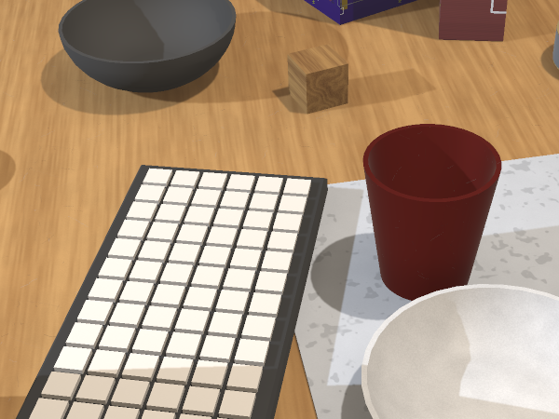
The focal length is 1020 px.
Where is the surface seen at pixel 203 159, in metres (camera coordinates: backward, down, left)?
(-0.733, -0.036, 0.054)

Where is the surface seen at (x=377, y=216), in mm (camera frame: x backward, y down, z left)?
(-577, 4, -55)

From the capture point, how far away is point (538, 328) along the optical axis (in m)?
0.562

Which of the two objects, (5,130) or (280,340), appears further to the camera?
(5,130)

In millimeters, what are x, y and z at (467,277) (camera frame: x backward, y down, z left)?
(-603, 40, -111)

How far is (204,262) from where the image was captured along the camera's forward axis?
61.3 centimetres

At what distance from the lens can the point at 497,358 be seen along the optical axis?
21.99 inches

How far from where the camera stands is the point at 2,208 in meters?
0.696

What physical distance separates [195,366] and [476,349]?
6.07 inches

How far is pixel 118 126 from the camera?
0.773 m

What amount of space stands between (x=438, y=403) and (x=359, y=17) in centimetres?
45.1

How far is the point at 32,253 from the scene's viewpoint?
656 millimetres

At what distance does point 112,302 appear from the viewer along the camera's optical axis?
58.8 centimetres

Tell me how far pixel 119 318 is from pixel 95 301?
0.022 m

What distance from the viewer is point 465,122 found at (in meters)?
0.759

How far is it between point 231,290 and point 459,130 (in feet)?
0.533

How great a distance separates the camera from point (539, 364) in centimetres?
55.3

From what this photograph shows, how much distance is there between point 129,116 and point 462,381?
35.7 cm

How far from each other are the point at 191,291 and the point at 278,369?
0.078 meters
